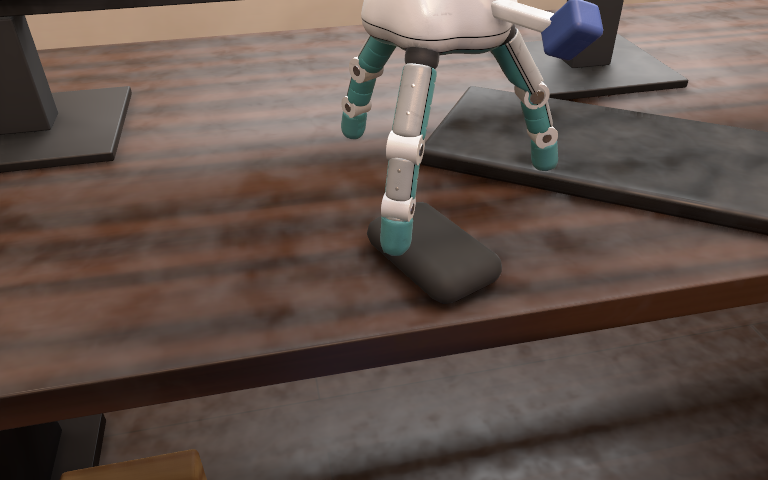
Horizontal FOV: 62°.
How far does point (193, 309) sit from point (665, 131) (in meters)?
0.454

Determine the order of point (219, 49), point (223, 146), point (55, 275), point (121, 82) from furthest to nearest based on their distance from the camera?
1. point (219, 49)
2. point (121, 82)
3. point (223, 146)
4. point (55, 275)

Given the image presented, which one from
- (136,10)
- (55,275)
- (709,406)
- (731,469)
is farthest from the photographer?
(136,10)

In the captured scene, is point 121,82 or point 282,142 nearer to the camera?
point 282,142

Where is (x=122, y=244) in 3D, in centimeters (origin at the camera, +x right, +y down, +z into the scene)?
(-20.3, 0.4, 49.3)

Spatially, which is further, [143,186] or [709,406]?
[709,406]

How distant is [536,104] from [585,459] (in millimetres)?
968

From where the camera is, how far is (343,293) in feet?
1.457

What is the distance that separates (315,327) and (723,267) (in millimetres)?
299

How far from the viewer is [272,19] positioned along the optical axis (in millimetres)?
1966

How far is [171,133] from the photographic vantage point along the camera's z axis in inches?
25.32

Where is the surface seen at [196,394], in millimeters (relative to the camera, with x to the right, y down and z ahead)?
(-120, 99, 406)

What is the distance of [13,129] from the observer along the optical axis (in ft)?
2.036

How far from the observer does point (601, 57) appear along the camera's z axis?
744 mm

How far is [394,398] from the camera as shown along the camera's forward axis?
1.310m

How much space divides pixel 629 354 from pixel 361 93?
3.810 feet

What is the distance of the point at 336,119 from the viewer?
66.5 cm

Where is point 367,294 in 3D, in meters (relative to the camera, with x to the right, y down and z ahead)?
(-0.012, 0.038, 0.443)

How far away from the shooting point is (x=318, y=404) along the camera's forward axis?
1300 millimetres

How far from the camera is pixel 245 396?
4.324 ft

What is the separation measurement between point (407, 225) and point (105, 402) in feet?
0.717

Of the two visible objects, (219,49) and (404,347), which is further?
(219,49)

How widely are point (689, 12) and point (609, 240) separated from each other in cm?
63.1
